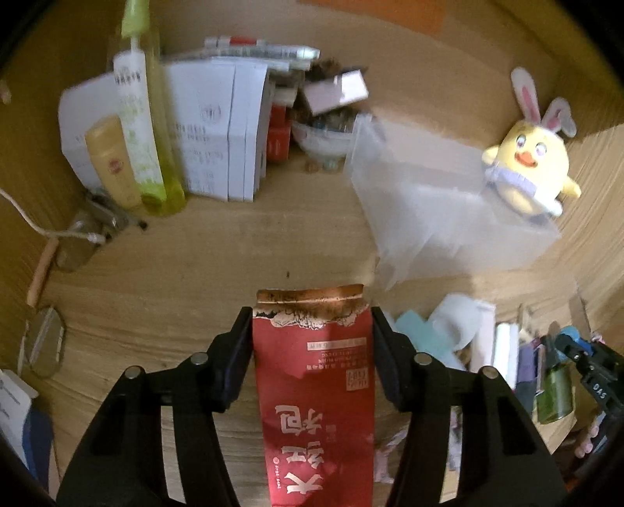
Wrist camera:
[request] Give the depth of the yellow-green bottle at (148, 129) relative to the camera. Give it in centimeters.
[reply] 13.5 cm.
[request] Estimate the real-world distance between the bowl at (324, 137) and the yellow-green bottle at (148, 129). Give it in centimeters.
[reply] 17.9 cm.
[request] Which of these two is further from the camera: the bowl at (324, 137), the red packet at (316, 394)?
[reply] The bowl.
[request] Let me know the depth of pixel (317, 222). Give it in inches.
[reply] 8.8 in.
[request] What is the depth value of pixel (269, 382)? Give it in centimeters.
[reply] 8.8 cm.
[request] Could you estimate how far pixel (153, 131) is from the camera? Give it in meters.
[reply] 0.139 m.
